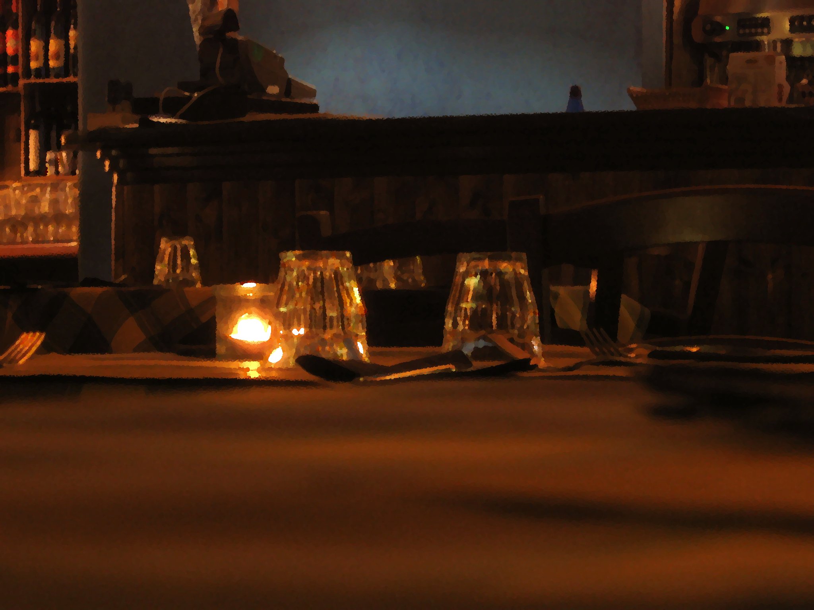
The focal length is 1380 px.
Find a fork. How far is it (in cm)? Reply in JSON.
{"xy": [603, 346], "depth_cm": 135.4}
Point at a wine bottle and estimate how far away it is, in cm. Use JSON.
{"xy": [35, 140], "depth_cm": 448.2}
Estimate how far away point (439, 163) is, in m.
2.718
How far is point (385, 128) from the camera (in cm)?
267.4
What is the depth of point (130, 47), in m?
3.939
